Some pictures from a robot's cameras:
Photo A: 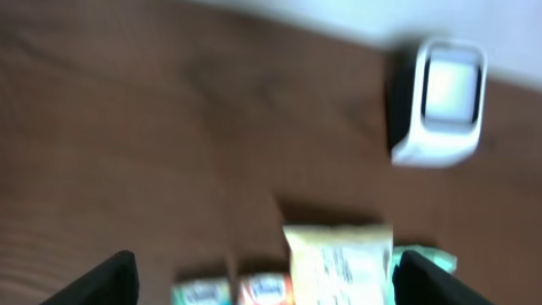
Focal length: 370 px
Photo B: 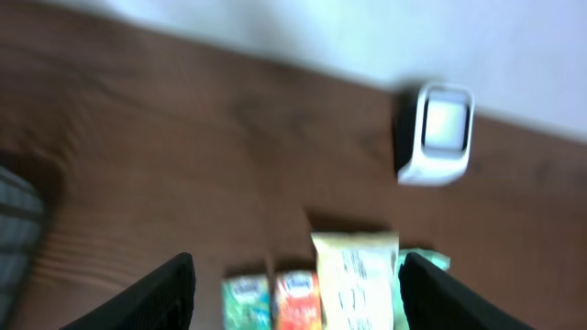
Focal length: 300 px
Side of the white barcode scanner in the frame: right.
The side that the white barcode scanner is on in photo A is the right.
